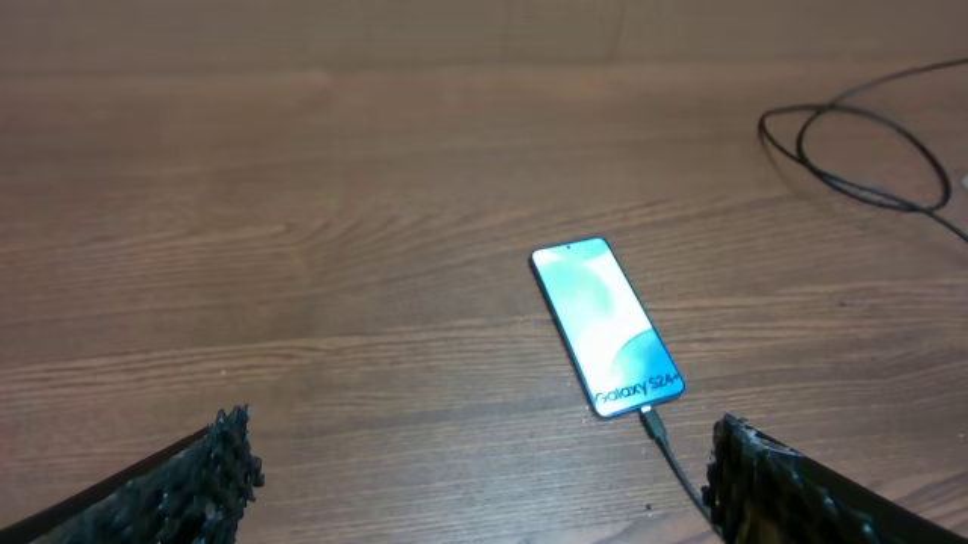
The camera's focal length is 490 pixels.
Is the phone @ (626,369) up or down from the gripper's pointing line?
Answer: Down
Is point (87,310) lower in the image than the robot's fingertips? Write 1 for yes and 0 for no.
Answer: 0
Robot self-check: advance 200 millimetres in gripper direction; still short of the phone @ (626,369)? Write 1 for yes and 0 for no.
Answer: 1
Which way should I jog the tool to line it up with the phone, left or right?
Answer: Right
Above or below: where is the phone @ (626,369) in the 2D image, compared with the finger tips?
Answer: Above
